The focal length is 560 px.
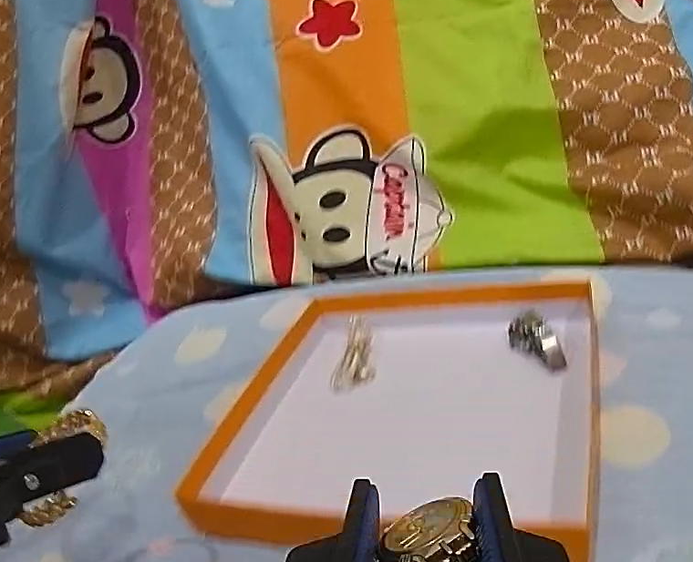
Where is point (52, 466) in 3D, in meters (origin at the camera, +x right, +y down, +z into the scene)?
(-0.110, 0.063, 0.179)

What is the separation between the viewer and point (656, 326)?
1.089 ft

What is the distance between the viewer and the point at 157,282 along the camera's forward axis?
0.683 meters

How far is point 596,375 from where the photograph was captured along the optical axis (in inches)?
11.32

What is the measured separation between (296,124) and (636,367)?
417 mm

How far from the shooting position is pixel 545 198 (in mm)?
519

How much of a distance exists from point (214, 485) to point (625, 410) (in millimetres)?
235

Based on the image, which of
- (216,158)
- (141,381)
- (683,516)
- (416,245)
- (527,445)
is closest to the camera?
(683,516)

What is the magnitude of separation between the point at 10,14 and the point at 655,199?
73.2 cm

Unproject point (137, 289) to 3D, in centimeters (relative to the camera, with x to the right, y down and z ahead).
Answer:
(-27.8, 0.5, 71.7)

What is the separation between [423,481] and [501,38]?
0.444 meters

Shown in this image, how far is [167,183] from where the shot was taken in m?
0.700

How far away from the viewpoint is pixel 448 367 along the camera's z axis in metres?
0.361

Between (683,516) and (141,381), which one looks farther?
(141,381)

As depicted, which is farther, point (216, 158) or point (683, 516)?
point (216, 158)

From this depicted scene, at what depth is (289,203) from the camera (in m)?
0.574

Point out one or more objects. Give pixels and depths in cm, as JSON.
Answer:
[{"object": "gold watch", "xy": [429, 534], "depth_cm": 10.9}]

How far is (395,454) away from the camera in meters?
0.302
